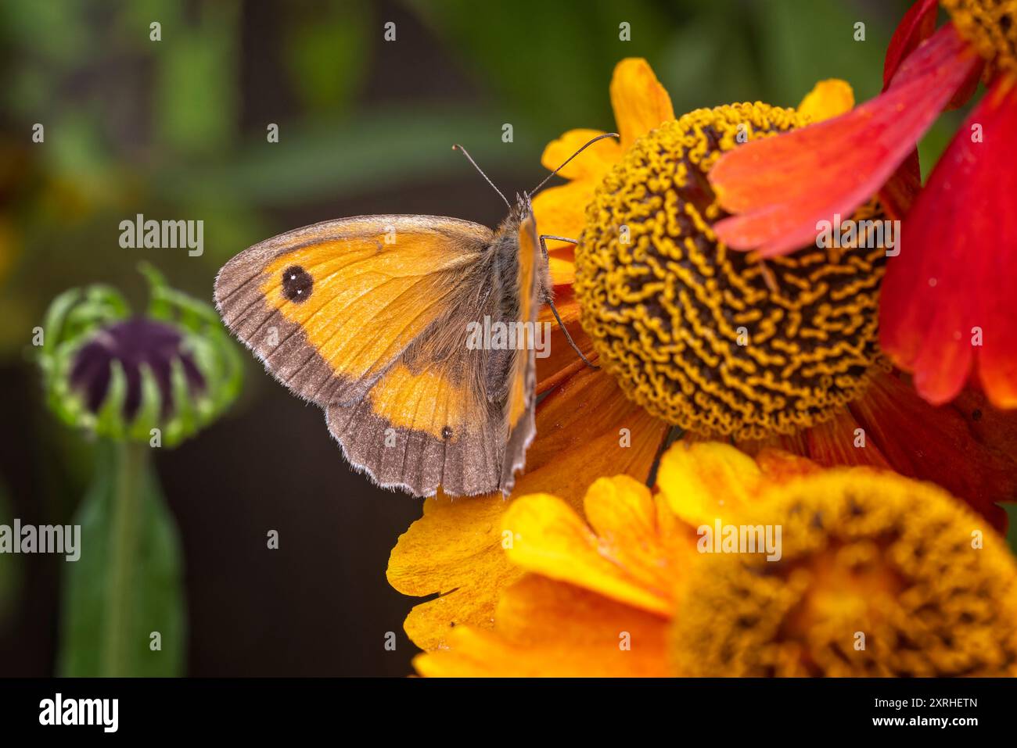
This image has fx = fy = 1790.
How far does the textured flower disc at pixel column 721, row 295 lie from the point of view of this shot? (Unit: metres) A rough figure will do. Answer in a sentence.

Along the camera's viewing axis, the textured flower disc at pixel column 721, row 295 is 0.11 m out.

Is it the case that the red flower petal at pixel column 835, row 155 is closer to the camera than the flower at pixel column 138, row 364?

Yes

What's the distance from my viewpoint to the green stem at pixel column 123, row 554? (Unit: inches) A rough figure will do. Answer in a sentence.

The green stem at pixel column 123, row 554 lies at roughly 5 in from the camera.

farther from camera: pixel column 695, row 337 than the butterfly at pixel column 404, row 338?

No

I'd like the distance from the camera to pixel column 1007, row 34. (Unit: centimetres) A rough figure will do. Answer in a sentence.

The distance from the camera to pixel column 1007, row 34 is 11 cm.

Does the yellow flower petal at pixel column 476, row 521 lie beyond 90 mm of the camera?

Yes

